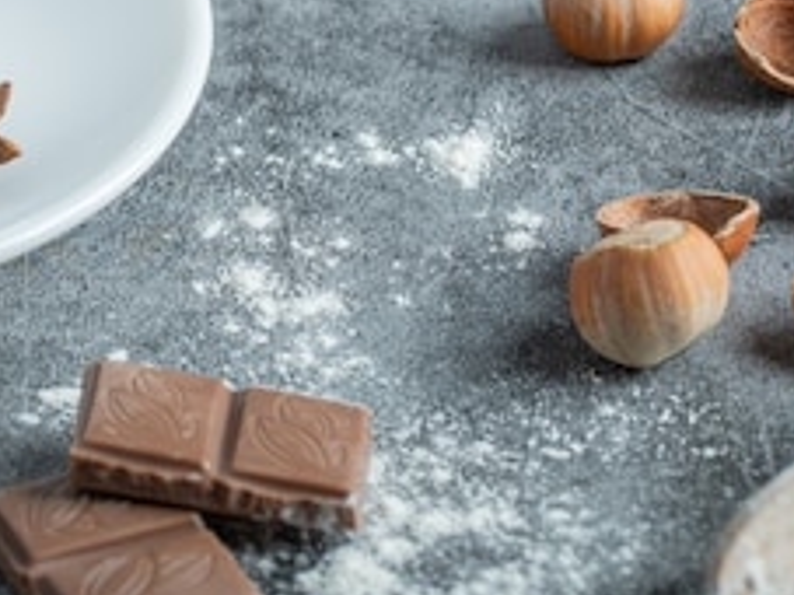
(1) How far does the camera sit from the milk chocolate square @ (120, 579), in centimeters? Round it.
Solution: 55 cm
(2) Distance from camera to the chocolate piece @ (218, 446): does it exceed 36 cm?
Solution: yes
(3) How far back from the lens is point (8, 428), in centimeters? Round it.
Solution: 59 cm
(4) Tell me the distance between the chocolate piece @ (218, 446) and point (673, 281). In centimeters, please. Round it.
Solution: 7 cm
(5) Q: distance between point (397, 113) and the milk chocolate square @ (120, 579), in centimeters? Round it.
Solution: 12 cm
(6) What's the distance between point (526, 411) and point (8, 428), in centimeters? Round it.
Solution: 7 cm
